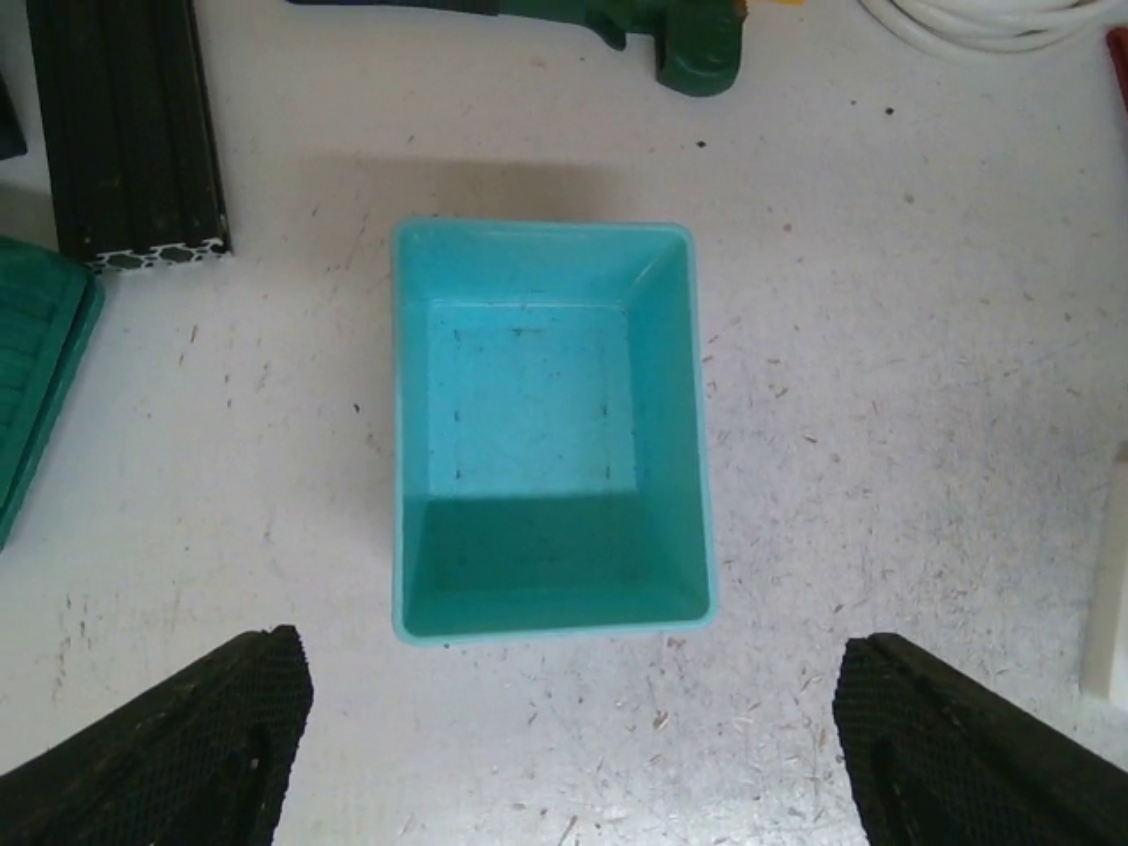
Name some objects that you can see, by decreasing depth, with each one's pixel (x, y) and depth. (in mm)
teal plastic bin: [552, 469], 301 mm
black plastic part: [127, 127], 278 mm

